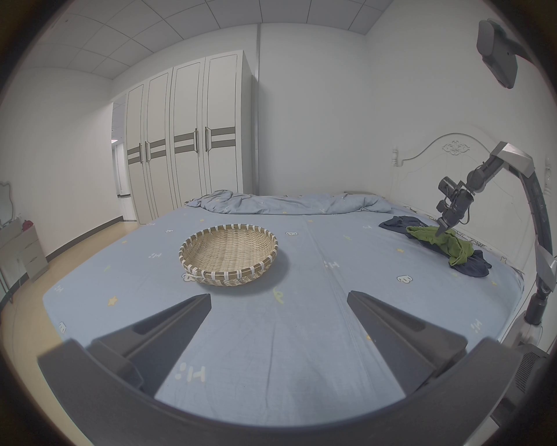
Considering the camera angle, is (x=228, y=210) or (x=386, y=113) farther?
(x=386, y=113)

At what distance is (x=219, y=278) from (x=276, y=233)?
0.390 m

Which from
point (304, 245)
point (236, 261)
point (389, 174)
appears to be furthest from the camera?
point (389, 174)

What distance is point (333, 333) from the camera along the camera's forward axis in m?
0.230

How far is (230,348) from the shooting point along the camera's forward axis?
0.203m

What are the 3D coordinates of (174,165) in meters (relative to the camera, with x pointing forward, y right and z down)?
(1.310, -1.083, -0.601)

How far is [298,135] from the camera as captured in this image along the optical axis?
165.8 cm

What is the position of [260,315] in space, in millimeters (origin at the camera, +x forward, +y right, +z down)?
(274, -36, 188)

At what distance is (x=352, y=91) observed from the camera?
4.588 ft

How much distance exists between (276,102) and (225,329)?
2.078 m

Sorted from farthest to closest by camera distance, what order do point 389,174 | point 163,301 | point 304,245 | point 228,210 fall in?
point 389,174, point 228,210, point 304,245, point 163,301

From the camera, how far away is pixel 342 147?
5.552 feet

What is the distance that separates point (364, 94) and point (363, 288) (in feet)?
7.486

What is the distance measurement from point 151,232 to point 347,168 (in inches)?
81.43

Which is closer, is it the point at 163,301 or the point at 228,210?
the point at 163,301

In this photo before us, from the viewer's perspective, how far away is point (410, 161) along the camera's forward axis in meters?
1.010

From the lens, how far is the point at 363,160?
5.725 ft

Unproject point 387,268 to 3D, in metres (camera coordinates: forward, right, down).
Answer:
(0.397, 0.339, 0.142)

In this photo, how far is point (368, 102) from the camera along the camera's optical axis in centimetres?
144.1

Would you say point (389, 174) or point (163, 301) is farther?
point (389, 174)

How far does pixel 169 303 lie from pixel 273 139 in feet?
6.085

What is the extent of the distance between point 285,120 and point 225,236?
168.4 cm

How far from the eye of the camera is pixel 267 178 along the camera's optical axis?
6.077 ft
